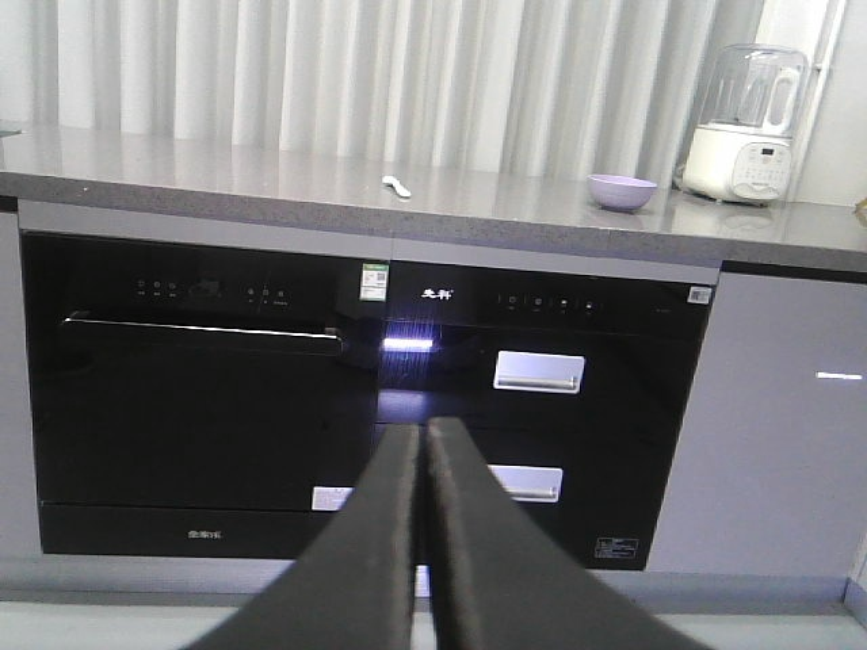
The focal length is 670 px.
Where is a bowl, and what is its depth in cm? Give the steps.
Location: (615, 192)
Endpoints: (589, 189), (650, 196)
Size in pixels = √((650 − 589)² + (196 − 189)²) = 61 px
True size ≈ 11.1 cm
Depth = focal length × true size ÷ size in pixels = 670 × 11.1 ÷ 61 = 121.9 cm
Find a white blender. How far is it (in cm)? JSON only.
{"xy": [738, 161], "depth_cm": 152.0}
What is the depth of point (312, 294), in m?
1.129
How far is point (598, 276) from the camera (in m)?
1.168
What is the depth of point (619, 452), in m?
1.292
